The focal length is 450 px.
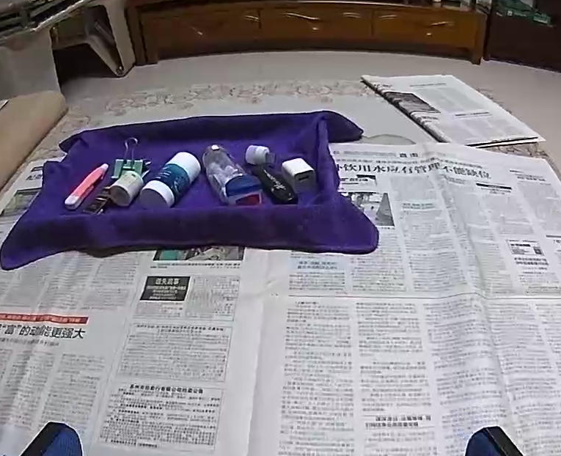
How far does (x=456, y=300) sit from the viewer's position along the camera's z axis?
0.37 metres

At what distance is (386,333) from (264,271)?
0.12 meters

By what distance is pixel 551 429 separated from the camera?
0.27 metres

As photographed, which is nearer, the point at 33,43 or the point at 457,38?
the point at 33,43

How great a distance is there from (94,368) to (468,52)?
245.5 cm

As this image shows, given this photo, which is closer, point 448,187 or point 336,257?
point 336,257

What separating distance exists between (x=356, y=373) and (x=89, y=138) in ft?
1.56

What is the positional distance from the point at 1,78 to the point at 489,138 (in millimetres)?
1628

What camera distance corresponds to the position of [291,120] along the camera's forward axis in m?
0.58

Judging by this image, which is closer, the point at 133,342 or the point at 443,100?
the point at 133,342

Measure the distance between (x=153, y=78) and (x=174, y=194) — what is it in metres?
1.83

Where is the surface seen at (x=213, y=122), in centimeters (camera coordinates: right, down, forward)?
(-8.7, -14.2, 58.8)

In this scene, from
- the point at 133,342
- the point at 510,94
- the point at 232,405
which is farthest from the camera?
the point at 510,94

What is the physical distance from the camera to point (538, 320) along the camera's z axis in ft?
1.15

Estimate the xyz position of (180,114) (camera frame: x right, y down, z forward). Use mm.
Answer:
(-157, -186, 698)

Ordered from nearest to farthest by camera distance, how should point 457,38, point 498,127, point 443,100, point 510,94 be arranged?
point 498,127
point 443,100
point 510,94
point 457,38

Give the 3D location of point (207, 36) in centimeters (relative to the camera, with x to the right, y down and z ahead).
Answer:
(-37.1, -101.2, 219.3)

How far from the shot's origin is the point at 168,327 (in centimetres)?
36.3

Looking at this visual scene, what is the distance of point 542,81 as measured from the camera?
207.5cm

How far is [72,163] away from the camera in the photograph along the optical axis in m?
0.54

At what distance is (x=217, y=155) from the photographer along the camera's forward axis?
504 millimetres

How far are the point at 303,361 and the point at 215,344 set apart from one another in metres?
0.07

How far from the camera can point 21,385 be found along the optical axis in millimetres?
318
